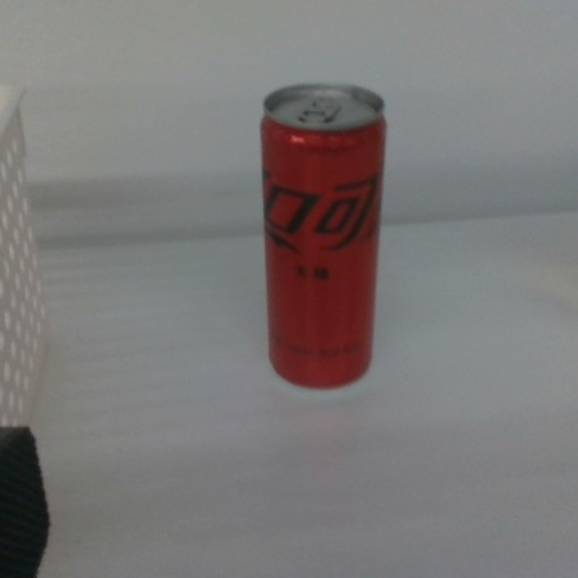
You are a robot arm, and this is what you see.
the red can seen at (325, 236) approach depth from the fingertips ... 21 cm.
